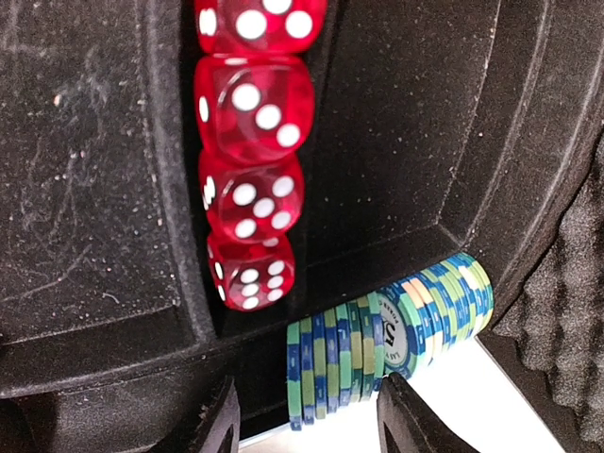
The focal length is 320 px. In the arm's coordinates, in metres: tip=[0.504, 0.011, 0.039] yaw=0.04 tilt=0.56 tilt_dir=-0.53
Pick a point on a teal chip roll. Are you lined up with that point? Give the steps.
Teal chip roll: pixel (294, 367)
Spot straight below the gripper: (280, 343)
Error right in the image ~ -0.003 m
Error up in the image ~ 0.022 m (measured in the arm's xy plane; from this camera angle, the point appears below the landing spot)
Image right, in the arm's axes = (cos(yaw), sin(yaw)) = (cos(0.04), sin(0.04)) = (0.999, 0.040)
Image up, in the arm's axes = (-sin(yaw), cos(yaw)) = (-0.040, 0.999)
Move = error right * image right + error up * image up = -0.003 * (0.999, 0.040) + 0.022 * (-0.040, 0.999) = (-0.004, 0.022) m
Goal = tip + move = (0.504, 0.011) + (-0.004, 0.022) = (0.500, 0.033) m
Distance to move = sqrt((-0.004)**2 + 0.022**2) = 0.022 m
Lined up (within 0.02 m)? 0.022 >= 0.02, so no
